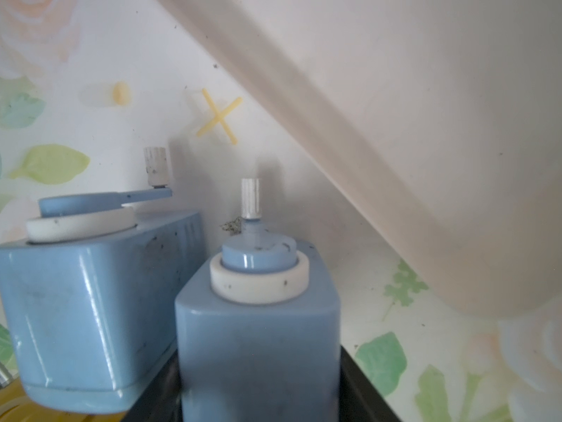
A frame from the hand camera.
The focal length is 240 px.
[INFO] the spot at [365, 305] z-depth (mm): 143
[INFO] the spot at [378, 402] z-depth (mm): 66
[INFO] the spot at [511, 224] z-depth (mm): 131
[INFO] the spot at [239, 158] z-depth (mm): 135
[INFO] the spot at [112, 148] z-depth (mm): 139
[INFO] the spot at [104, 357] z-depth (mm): 74
